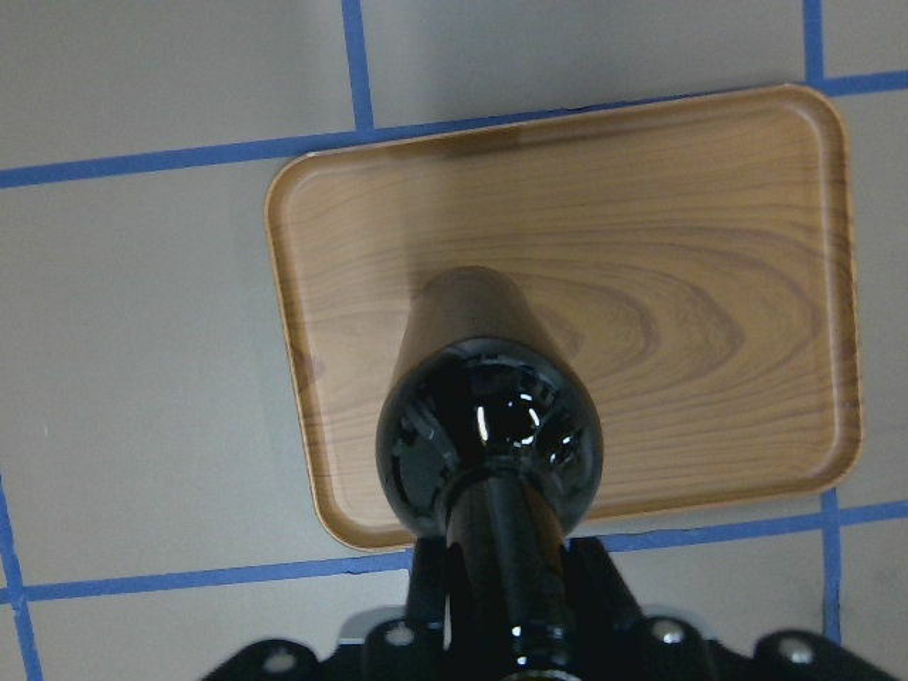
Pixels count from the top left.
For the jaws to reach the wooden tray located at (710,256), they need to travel 12.6 centimeters to the right, 8.4 centimeters up and 21.0 centimeters forward.
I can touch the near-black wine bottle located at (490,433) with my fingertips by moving 0.4 centimeters to the left, 3.0 centimeters up and 2.4 centimeters forward.
